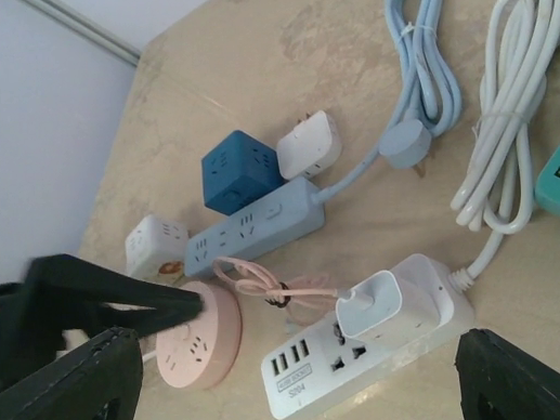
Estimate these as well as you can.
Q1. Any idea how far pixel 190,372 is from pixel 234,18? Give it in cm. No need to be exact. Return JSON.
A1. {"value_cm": 50}

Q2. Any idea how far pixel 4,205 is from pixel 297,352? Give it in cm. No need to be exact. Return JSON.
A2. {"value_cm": 64}

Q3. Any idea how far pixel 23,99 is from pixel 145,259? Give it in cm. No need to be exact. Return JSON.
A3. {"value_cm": 50}

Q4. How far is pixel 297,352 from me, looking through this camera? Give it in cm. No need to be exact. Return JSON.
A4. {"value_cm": 31}

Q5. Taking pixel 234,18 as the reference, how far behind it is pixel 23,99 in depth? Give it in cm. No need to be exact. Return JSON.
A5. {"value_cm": 13}

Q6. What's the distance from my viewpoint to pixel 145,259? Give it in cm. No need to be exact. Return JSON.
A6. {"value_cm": 46}

